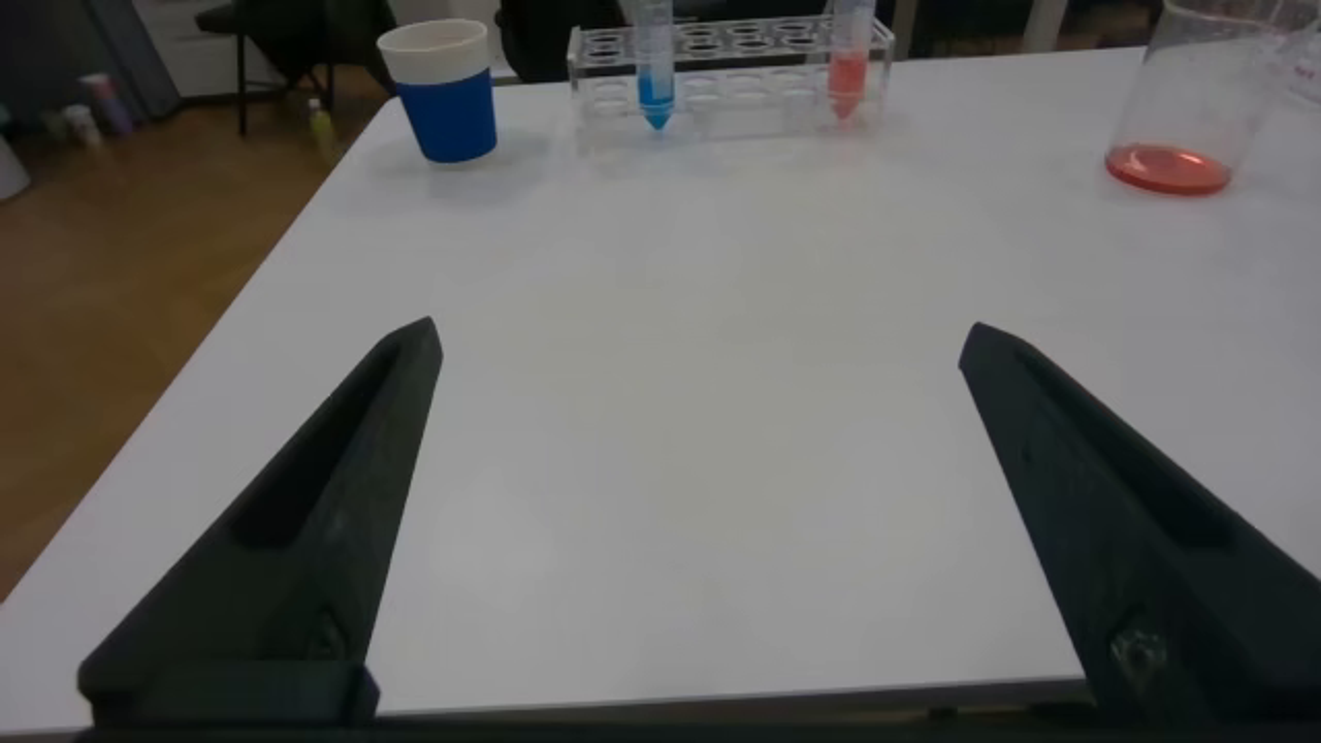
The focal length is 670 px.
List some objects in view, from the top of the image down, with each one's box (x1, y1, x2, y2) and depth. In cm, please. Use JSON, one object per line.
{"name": "clear beaker", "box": [1104, 0, 1319, 196], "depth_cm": 37.6}
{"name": "tube with blue liquid", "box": [634, 0, 675, 132], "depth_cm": 47.6}
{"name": "tube with red liquid", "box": [828, 0, 875, 120], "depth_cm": 48.4}
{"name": "clear test tube rack", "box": [568, 14, 894, 149], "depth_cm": 57.8}
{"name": "blue and white cup", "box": [378, 19, 497, 163], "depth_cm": 45.4}
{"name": "small bottle", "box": [80, 72, 134, 136], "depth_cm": 245.0}
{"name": "small bottle", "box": [308, 99, 341, 165], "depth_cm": 215.3}
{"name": "small bottle", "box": [62, 103, 103, 149], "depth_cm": 248.7}

